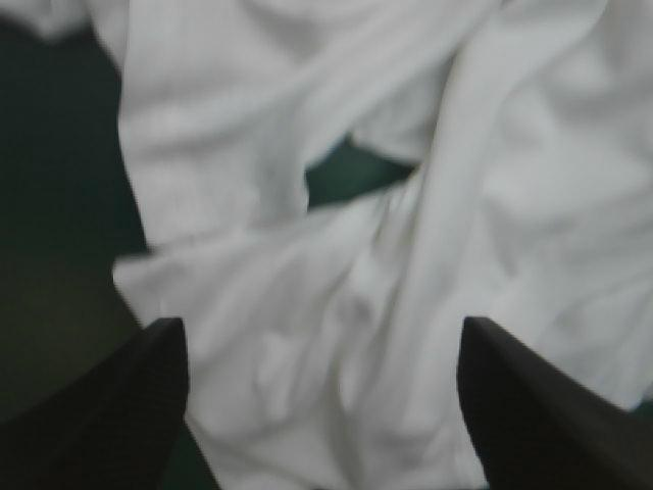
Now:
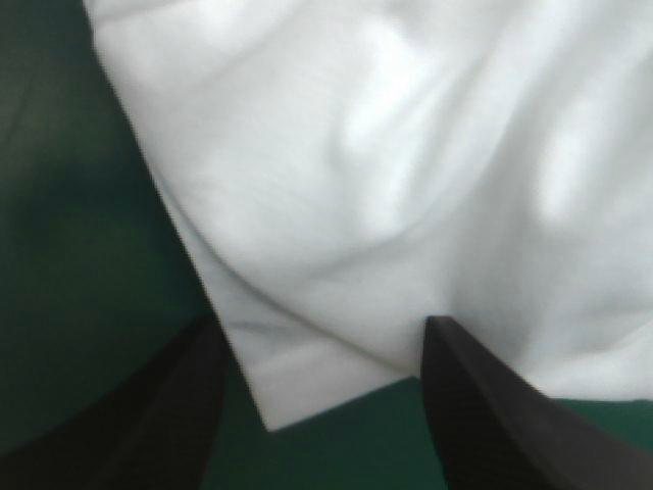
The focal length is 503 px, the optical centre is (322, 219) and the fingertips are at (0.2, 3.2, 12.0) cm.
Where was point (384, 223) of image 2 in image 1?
[279, 413]
